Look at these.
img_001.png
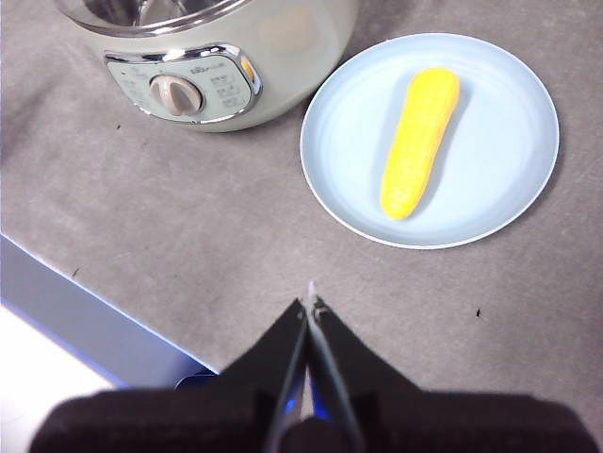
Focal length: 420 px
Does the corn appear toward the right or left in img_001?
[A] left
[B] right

B

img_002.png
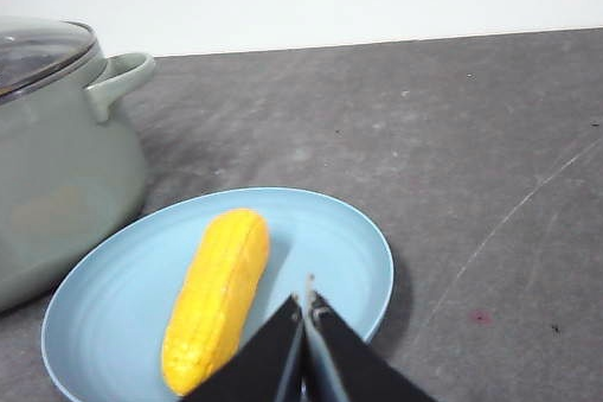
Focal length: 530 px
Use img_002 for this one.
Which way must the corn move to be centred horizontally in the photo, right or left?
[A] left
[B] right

B

